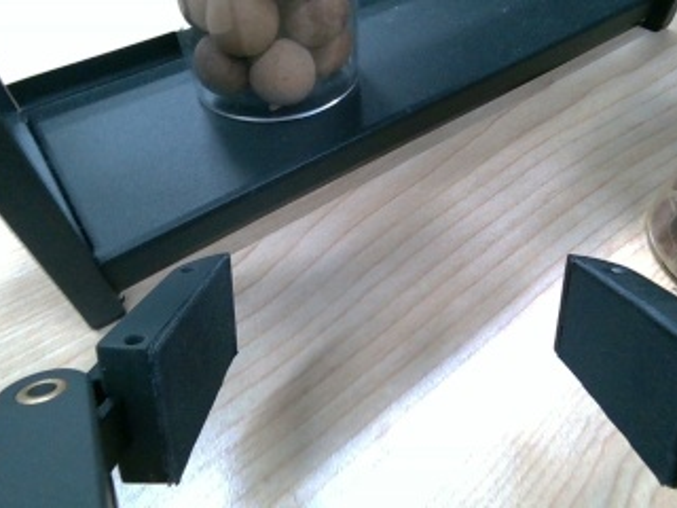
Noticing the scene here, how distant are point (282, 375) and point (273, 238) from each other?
74mm

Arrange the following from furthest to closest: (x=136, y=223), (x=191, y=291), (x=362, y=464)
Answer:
(x=136, y=223)
(x=362, y=464)
(x=191, y=291)

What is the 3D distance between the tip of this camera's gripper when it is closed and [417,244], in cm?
11.4

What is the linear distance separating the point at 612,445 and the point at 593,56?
29.1 cm

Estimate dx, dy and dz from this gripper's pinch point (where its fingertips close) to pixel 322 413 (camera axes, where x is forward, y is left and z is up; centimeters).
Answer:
(5.9, 2.0, -5.2)

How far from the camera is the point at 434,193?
0.245m

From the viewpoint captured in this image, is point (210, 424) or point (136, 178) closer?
point (210, 424)

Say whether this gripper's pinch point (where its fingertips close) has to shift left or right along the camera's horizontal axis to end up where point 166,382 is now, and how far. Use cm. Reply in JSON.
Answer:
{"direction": "left", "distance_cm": 4.1}

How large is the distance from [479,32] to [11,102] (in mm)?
306

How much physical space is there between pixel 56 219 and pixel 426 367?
147 millimetres

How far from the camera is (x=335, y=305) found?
20.3 centimetres

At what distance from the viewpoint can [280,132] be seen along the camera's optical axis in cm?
26.5

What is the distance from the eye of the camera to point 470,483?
154mm

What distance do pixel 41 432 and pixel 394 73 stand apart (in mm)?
288

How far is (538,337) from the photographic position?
7.40 inches

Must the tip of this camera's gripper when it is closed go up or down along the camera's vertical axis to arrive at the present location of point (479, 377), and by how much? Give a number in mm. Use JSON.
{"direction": "down", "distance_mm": 41}

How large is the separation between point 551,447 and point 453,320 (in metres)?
0.060

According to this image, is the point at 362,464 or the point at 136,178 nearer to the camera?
the point at 362,464

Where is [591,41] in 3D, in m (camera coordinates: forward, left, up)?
(0.330, -0.187, 0.157)

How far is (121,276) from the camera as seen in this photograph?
0.203m

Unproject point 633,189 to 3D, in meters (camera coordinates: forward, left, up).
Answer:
(0.241, -0.159, 0.035)

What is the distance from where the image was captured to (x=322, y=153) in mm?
234

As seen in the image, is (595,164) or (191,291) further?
(595,164)

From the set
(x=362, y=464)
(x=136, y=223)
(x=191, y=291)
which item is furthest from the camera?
(x=136, y=223)

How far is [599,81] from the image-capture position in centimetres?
31.0

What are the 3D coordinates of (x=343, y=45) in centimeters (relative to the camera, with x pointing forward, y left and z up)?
(25.1, -0.3, 11.4)

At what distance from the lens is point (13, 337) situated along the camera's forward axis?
19.9 cm
